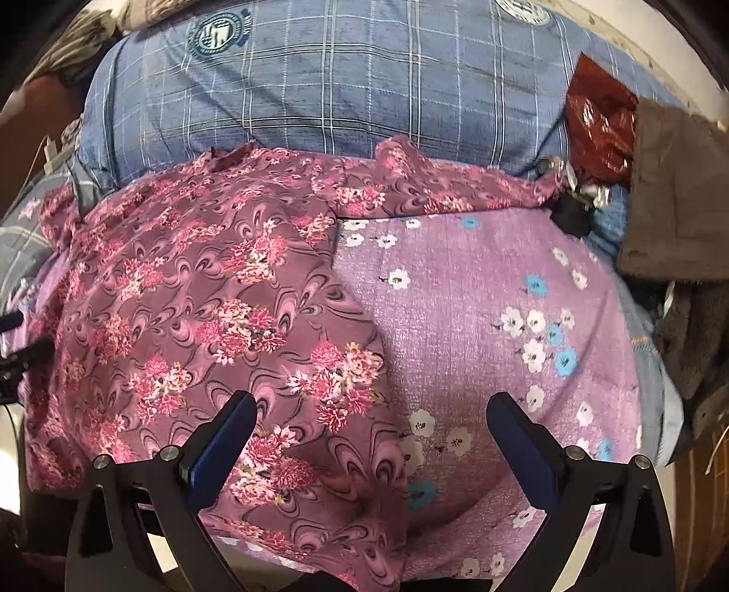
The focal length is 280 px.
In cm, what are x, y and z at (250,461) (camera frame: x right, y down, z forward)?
(-7.4, 10.5, 14.7)

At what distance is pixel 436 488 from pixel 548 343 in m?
0.14

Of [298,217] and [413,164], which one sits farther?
[413,164]

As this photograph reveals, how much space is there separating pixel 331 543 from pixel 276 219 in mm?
250

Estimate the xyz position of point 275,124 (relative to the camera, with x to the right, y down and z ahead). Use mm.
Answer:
(-159, -308, 419)

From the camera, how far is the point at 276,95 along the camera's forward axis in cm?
38.8

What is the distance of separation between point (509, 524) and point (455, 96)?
0.55 metres

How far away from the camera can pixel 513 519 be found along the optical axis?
4.64 inches

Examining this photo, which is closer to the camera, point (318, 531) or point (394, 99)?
point (318, 531)

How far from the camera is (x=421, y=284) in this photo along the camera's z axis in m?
0.23

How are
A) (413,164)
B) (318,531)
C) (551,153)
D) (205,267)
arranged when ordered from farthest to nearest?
(551,153) → (413,164) → (205,267) → (318,531)

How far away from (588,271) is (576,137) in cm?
31.5

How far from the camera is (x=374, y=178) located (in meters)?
0.32

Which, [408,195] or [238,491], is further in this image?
[408,195]

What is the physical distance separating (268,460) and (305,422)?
3.6cm

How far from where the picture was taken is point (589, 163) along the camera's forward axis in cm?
33.0

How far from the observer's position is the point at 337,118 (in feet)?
1.35

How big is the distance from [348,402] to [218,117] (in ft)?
1.80

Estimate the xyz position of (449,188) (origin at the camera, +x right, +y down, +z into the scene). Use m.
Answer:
(0.109, -0.140, 0.334)

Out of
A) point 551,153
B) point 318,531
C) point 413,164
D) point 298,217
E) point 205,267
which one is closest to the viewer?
point 318,531

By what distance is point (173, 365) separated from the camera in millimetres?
175

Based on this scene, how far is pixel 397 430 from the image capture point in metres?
0.14

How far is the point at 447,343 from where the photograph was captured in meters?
0.19
